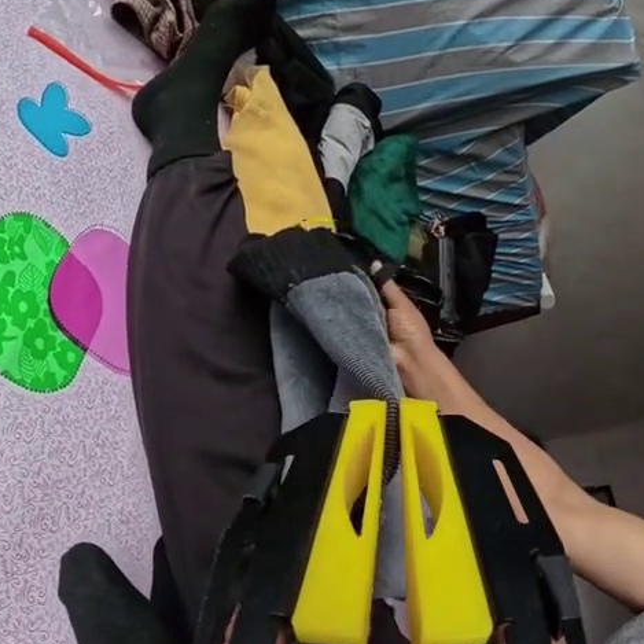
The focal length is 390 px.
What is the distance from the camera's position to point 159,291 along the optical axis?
1.090ft

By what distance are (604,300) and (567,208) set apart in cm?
89.1

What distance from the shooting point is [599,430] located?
3553mm

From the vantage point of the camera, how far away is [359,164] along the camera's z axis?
969 mm

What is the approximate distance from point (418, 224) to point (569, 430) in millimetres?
3601

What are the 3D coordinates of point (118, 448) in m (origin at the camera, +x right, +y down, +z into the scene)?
(-0.178, 0.098, 0.298)

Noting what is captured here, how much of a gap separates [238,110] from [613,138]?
5.921 ft

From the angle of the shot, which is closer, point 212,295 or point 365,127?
point 212,295

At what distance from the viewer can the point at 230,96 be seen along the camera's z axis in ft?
2.115

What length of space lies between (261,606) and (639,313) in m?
3.222

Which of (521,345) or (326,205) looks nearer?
(326,205)

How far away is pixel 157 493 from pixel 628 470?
463.2 centimetres

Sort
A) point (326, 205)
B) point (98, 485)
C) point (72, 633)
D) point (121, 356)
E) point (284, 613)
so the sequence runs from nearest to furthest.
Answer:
1. point (284, 613)
2. point (72, 633)
3. point (98, 485)
4. point (121, 356)
5. point (326, 205)

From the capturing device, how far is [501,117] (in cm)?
103.5

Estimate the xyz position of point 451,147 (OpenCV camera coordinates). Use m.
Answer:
(0.381, -0.563, 1.131)

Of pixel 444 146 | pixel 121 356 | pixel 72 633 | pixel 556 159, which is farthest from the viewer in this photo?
pixel 556 159

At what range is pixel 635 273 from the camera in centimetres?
202.8

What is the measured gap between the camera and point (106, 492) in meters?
0.269

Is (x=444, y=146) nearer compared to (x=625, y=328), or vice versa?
(x=444, y=146)

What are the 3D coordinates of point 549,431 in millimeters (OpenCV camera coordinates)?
(2452, 1105, 3556)

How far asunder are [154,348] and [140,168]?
248 mm

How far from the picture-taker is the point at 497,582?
0.056 meters

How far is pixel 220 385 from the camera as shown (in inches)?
12.46
